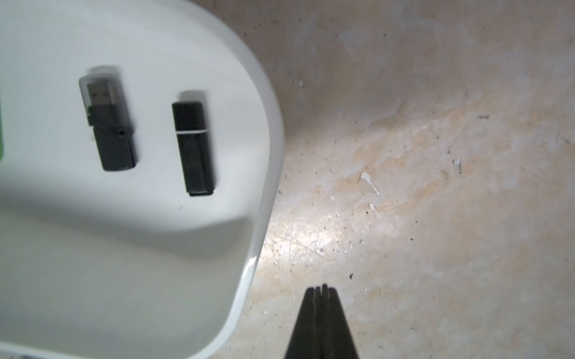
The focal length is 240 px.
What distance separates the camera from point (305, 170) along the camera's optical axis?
0.545ft

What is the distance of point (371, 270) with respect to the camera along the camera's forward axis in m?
0.184

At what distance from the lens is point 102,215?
181 mm

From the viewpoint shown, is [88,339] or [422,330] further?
[422,330]

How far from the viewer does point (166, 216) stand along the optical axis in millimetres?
178

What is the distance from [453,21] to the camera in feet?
0.442

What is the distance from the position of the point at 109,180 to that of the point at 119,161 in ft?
0.066

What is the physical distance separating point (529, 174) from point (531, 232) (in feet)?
0.149

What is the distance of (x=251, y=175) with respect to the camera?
167 millimetres

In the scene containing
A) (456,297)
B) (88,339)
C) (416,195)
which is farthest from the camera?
(456,297)

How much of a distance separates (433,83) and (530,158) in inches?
3.62

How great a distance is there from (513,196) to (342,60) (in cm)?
15.8

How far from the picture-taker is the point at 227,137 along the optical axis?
0.161 metres

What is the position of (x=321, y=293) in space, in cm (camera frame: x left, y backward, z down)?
(-1.3, -9.0, 4.0)

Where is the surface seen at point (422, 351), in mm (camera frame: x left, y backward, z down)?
(-120, -203, 141)

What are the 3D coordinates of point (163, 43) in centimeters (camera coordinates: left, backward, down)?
(7.4, -14.7, -7.7)

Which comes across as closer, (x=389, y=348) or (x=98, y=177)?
(x=98, y=177)

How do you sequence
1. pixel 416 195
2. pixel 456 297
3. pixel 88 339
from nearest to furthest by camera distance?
pixel 88 339
pixel 416 195
pixel 456 297

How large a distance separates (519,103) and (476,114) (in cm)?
3.0

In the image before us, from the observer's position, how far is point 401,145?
0.157m

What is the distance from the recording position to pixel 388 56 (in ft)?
0.469

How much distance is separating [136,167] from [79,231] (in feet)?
0.209

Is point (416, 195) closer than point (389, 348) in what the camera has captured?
Yes
